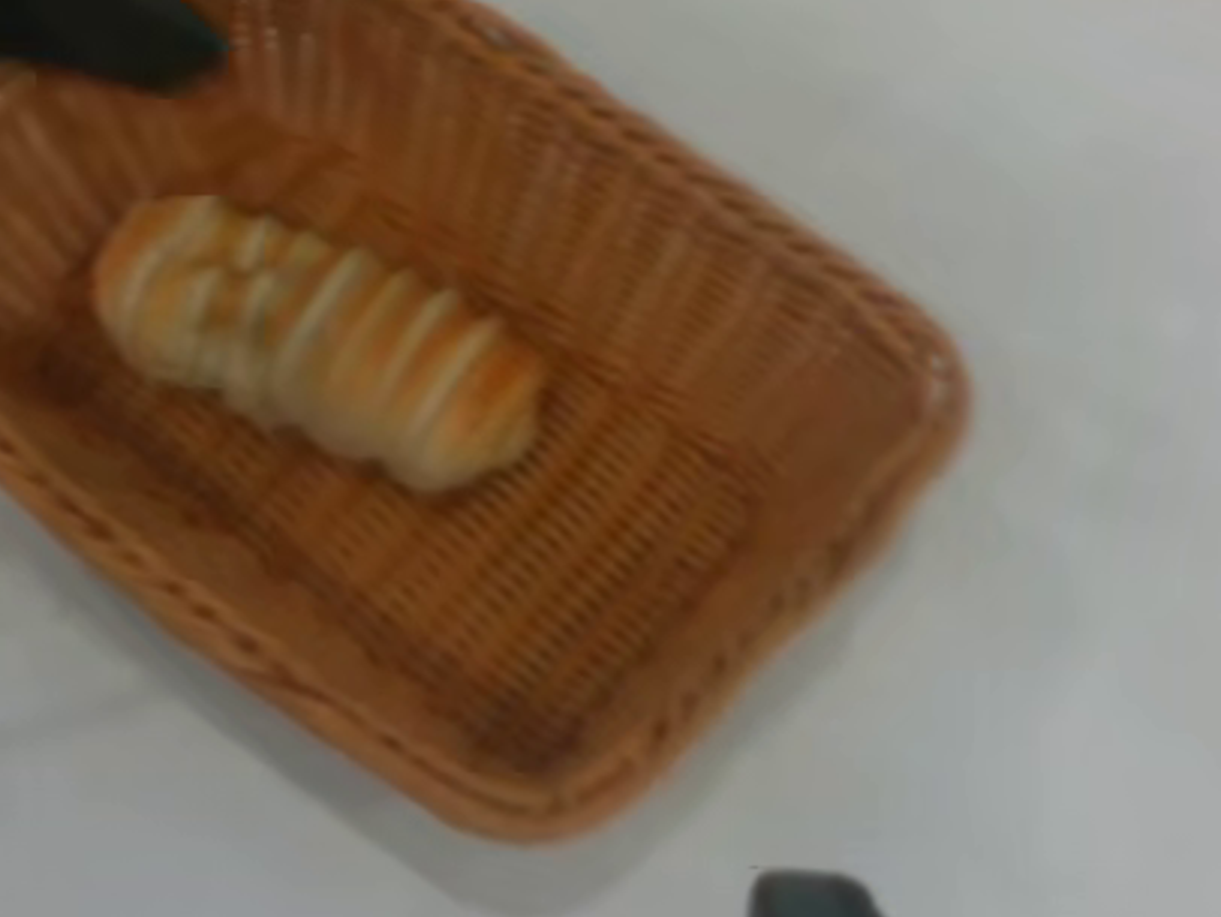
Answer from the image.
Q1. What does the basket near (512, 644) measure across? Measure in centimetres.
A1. Around 28.7 cm.

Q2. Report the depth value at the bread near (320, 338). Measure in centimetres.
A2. Around 55.2 cm.

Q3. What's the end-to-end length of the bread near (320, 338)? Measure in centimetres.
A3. Around 14.5 cm.

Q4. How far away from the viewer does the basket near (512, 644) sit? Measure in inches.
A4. Around 22.1 in.

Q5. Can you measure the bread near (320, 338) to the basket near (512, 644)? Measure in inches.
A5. Around 4.4 in.

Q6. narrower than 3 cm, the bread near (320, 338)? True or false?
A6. False.

